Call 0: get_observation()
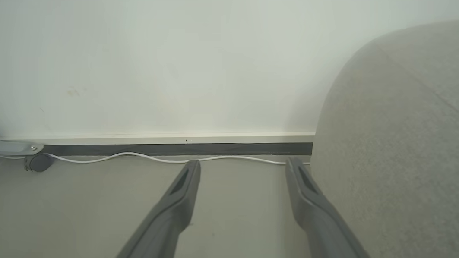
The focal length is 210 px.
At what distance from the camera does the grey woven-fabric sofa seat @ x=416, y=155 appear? The grey woven-fabric sofa seat @ x=416, y=155 sits about 12.7 centimeters away.
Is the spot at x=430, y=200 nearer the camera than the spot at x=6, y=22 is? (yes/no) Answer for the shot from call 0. yes
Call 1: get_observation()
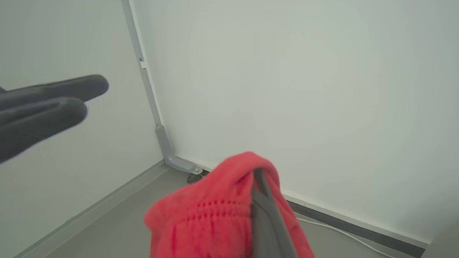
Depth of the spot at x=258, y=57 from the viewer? It's about 58.6 centimeters away.
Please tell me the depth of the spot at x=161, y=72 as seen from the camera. Looks like 82.7 centimeters.
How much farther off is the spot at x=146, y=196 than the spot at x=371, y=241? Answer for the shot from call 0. Around 35.8 centimeters, I think.
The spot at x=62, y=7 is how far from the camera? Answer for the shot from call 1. The depth is 60.2 centimeters.
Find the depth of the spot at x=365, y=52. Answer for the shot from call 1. The spot at x=365, y=52 sits about 44.2 centimeters away.
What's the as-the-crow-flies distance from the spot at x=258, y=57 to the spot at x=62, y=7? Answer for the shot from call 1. roughly 54.7 centimeters
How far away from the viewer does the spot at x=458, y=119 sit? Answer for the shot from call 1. It's roughly 39.2 centimeters from the lens.
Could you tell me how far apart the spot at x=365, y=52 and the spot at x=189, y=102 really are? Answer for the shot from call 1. It comes to 57.4 centimeters.
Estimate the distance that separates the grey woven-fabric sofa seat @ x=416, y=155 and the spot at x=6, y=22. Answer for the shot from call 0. Just about 69.7 centimeters.
